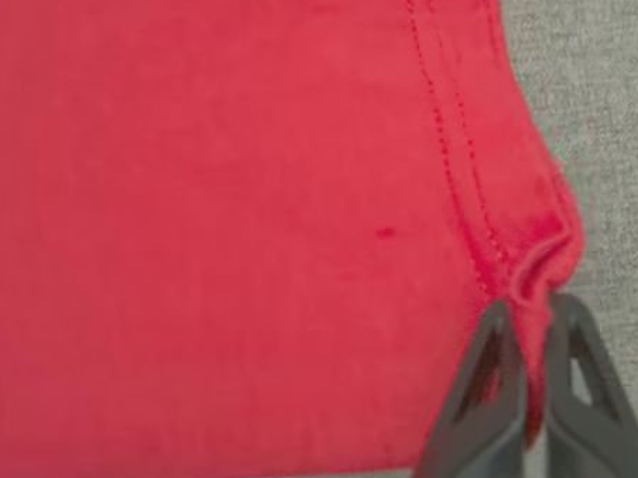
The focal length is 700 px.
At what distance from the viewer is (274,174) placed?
15.0 cm

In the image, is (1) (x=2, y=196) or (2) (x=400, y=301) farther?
(1) (x=2, y=196)

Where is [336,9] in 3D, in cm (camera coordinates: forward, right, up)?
(15.5, 0.4, 4.9)

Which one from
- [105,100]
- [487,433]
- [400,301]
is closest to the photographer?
[487,433]

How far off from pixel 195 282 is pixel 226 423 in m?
0.029

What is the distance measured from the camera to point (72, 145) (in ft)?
0.526

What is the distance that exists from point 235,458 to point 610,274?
86 millimetres

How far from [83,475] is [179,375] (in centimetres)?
2.8

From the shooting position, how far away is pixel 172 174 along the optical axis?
0.509 ft

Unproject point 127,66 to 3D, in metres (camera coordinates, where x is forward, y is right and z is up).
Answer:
(0.160, -0.038, 0.036)

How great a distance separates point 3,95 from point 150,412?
0.073 metres

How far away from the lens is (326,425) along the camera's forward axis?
0.465 feet

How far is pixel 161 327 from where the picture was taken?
15.1 centimetres

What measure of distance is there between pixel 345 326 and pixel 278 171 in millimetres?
35

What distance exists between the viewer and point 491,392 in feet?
0.289

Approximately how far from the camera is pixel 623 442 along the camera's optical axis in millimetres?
70

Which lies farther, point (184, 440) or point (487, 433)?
point (184, 440)

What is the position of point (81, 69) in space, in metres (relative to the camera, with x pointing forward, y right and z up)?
(0.162, -0.047, 0.035)

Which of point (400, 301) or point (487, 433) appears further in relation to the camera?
point (400, 301)

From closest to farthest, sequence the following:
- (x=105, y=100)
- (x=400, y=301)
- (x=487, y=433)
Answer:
(x=487, y=433)
(x=400, y=301)
(x=105, y=100)

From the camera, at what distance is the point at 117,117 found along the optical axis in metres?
0.159

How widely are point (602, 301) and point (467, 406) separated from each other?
7.0 centimetres

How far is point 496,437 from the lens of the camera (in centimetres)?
7.5
